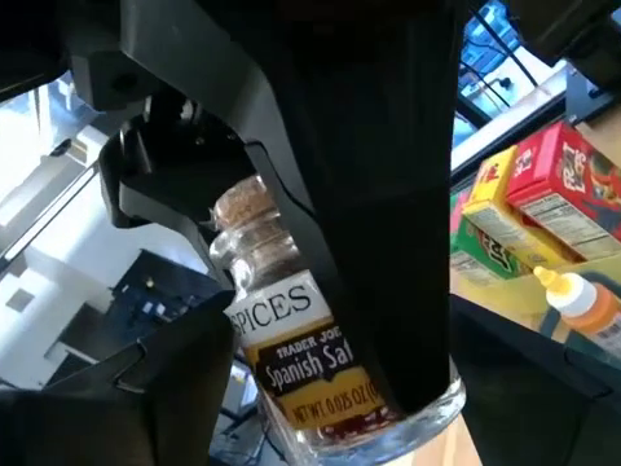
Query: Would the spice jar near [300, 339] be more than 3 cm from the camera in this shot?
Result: yes
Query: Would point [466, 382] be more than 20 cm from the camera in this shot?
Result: no
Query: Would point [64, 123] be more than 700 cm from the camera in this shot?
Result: no
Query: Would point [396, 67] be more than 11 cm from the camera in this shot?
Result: no
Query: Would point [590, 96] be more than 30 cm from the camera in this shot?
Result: yes
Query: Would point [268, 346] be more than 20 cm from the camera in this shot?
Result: no
